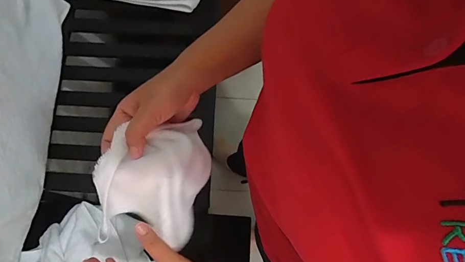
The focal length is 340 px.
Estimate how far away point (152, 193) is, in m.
0.345
